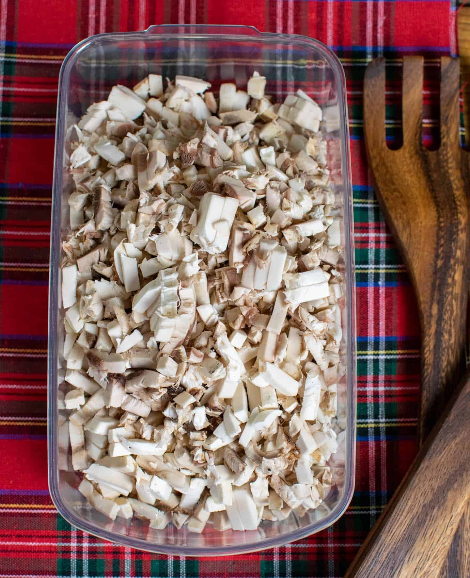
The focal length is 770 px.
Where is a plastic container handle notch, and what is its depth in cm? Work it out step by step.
Location: (206, 29)
Endpoints: (144, 30), (261, 33)
Span in the image = sqrt((261 - 144)**2 + (33 - 30)**2) = 117 px
Real span ~ 4.8 cm
Depth = focal length * real span / span in the image = 770 * 4.8 / 117 = 31.6 cm
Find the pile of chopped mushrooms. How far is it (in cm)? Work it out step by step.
Location: (201, 305)
Endpoints: (198, 79), (201, 530)
Span in the image = sqrt((201 - 198)**2 + (530 - 79)**2) = 451 px
Real span ~ 16.8 cm
Depth = focal length * real span / span in the image = 770 * 16.8 / 451 = 28.7 cm
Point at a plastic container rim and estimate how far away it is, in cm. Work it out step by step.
Location: (55, 287)
Endpoints: (201, 24), (201, 554)
Span in the image = 554 - 24 = 530 px
Real span ~ 20.3 cm
Depth = focal length * real span / span in the image = 770 * 20.3 / 530 = 29.5 cm
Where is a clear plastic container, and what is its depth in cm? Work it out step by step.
Location: (210, 66)
Endpoints: (201, 555), (205, 29)
Span in the image = sqrt((205 - 201)**2 + (555 - 29)**2) = 526 px
Real span ~ 21.0 cm
Depth = focal length * real span / span in the image = 770 * 21.0 / 526 = 30.7 cm
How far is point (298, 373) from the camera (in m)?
0.289
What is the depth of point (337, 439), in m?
0.301
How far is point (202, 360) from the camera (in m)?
0.282
